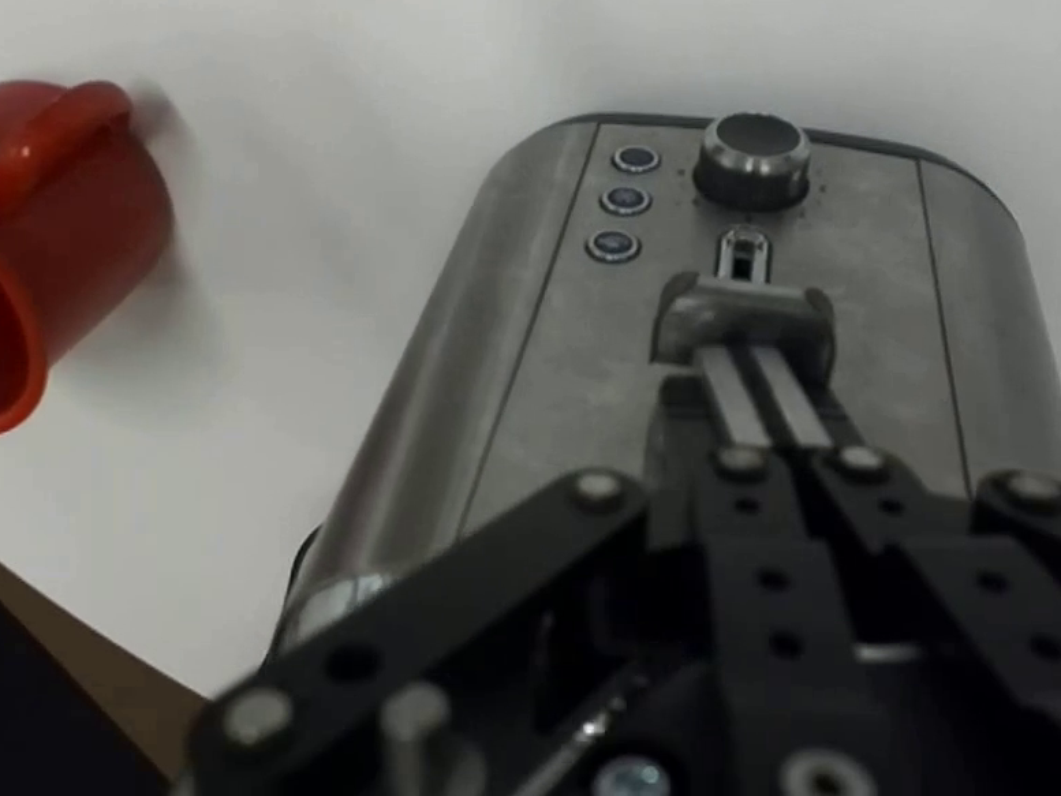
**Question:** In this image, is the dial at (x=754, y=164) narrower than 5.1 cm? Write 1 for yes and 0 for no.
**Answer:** 1

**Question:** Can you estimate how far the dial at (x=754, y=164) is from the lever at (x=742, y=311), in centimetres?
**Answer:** About 6.8 cm

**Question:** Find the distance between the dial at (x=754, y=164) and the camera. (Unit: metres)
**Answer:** About 0.230 m

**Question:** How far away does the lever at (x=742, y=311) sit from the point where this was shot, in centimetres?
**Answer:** About 17.3 cm

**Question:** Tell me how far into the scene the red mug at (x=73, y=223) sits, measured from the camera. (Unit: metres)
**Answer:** About 0.298 m

